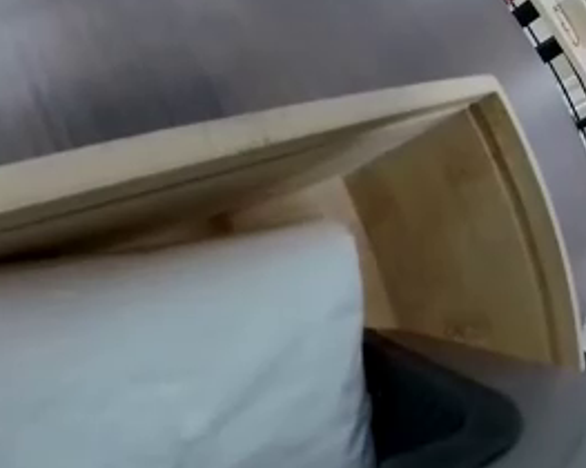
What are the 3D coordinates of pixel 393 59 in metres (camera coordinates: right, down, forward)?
(0.079, -0.122, 0.236)

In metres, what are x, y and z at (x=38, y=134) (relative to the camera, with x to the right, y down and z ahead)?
(-0.095, -0.037, 0.099)

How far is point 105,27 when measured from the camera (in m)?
0.121

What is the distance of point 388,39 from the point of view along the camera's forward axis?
0.791ft

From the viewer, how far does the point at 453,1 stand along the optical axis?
345 millimetres

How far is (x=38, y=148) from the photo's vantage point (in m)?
0.099

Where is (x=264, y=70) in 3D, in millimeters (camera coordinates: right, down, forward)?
(-11, -86, 167)

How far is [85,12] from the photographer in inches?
4.58

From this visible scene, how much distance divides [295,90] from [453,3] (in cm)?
30.9

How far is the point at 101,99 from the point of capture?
0.380 feet

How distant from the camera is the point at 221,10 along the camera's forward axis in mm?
161

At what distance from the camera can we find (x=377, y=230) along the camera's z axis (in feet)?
0.565

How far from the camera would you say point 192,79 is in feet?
0.467

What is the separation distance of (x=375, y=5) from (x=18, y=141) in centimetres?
27.5
